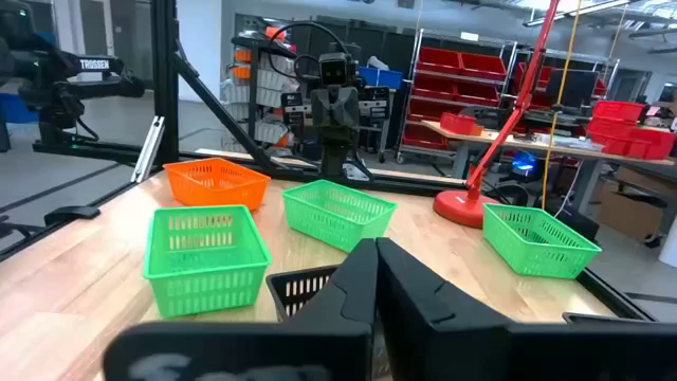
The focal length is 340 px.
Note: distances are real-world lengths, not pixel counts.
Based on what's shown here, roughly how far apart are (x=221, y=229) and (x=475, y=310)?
41.5 cm

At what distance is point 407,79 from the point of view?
11.561 ft

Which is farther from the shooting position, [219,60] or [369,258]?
[219,60]

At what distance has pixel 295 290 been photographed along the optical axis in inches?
12.68

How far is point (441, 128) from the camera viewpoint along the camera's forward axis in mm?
2323

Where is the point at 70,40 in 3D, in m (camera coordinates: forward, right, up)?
(3.769, -2.995, 1.683)

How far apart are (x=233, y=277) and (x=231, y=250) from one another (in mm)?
128

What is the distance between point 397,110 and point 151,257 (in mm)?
3527

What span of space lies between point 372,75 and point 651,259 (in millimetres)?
2660

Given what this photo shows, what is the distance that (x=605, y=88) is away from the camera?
3.437 meters

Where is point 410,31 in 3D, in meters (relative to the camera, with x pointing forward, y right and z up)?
(3.590, 0.746, 1.693)

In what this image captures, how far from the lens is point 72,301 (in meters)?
0.322

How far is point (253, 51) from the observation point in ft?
7.499

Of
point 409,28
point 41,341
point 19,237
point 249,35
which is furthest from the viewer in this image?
point 409,28

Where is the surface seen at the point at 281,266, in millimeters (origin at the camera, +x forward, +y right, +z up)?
(424, -72, -91)

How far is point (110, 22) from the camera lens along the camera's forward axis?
156.30 inches

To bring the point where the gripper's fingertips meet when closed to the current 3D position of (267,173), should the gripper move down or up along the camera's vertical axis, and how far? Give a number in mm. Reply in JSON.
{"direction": "up", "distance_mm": 59}

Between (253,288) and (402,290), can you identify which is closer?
(402,290)

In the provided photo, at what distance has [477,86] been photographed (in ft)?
11.358

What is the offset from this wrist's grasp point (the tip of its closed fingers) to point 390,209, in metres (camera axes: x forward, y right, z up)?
(0.396, 0.064, -0.006)

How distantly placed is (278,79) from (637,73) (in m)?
4.344

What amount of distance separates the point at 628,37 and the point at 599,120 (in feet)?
9.078

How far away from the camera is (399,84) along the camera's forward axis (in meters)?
3.411

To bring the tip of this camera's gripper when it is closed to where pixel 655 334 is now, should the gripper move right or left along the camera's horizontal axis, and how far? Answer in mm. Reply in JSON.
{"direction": "right", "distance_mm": 22}

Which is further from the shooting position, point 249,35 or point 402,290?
point 249,35

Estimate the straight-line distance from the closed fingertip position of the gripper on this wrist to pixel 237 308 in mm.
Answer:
276

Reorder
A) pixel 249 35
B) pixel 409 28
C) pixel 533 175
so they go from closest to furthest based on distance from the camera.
1. pixel 249 35
2. pixel 533 175
3. pixel 409 28
